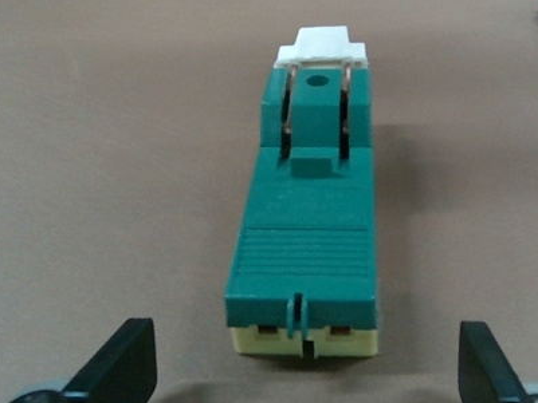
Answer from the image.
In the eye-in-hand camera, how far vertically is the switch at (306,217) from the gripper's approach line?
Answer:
4.1 centimetres up
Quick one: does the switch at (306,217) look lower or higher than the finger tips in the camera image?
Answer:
higher
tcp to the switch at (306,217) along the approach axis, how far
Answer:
around 0.7 centimetres
